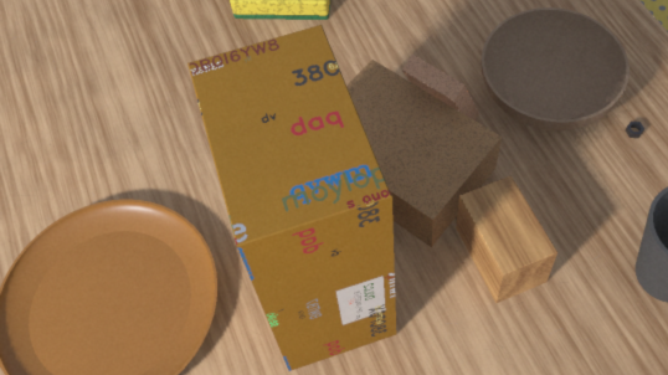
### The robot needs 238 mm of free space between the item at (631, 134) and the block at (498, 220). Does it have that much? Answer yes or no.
No.

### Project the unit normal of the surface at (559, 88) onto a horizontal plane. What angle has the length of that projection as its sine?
0 degrees.

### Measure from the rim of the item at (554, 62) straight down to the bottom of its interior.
35 mm.

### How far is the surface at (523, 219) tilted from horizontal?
0 degrees.

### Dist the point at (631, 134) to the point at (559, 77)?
81 mm.

